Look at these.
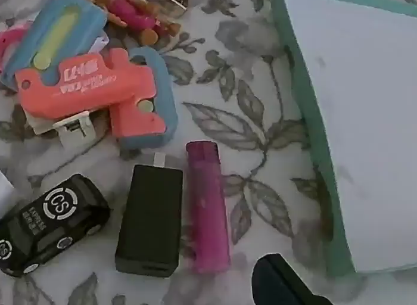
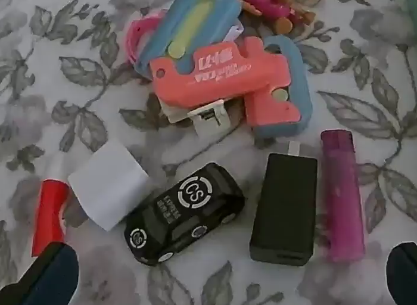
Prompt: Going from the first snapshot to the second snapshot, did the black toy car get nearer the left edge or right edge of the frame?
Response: Right edge

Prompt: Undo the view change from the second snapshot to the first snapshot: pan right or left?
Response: Left

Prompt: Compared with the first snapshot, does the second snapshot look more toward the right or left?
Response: Left

